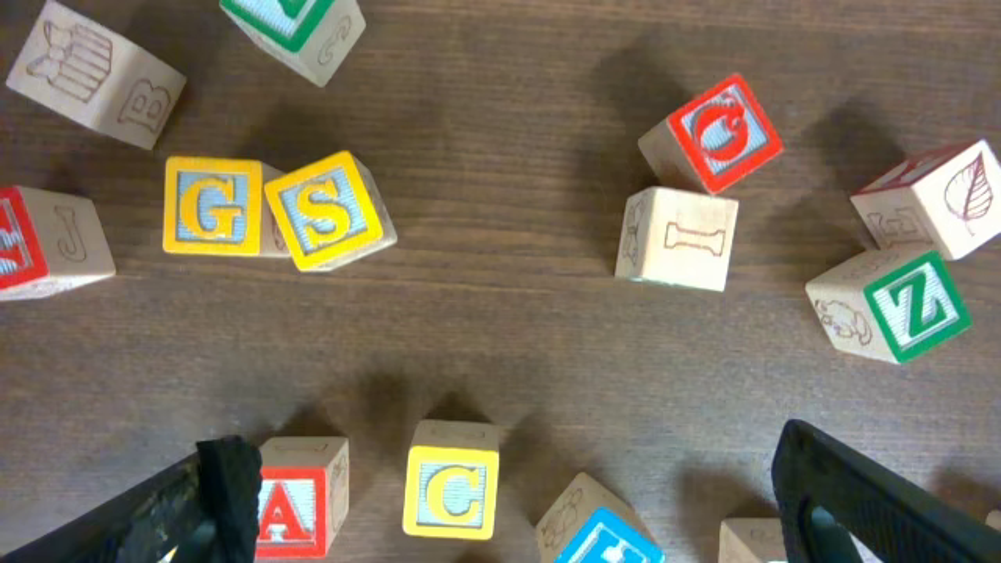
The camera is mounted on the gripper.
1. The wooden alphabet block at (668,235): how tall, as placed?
approx. 31 millimeters
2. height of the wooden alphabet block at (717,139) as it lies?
approx. 31 millimeters
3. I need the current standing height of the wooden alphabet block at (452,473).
approx. 30 millimeters
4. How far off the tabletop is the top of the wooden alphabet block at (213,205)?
approx. 31 millimeters
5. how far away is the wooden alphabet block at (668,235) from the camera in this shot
approx. 167 millimeters
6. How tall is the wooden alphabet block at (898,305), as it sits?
approx. 31 millimeters
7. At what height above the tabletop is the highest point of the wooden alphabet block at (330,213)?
approx. 31 millimeters
